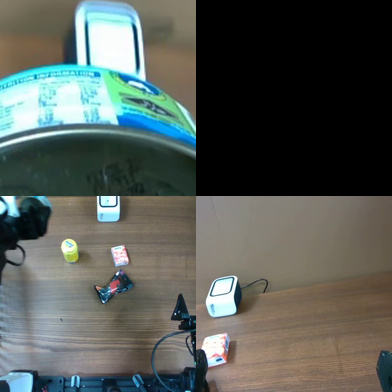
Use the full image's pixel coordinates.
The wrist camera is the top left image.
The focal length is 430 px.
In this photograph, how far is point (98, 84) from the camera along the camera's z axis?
84 mm

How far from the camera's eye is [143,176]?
2.92 inches

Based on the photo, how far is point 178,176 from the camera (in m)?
0.075

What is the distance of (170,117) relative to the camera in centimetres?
8.1

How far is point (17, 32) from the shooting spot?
568mm

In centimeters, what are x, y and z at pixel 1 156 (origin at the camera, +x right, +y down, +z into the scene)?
(-1.6, 1.0, 6.9)

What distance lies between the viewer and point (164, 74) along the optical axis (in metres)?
0.627

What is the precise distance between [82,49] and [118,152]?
16.94 inches

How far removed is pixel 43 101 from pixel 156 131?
2.1cm

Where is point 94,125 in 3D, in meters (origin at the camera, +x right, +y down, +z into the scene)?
(-0.001, 0.004, 0.069)

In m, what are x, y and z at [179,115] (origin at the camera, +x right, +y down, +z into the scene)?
(0.016, 0.004, 0.085)

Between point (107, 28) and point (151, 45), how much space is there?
0.148 m

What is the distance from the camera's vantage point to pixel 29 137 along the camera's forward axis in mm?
67

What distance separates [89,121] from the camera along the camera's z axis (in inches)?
2.75

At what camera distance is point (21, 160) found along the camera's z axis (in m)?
0.070
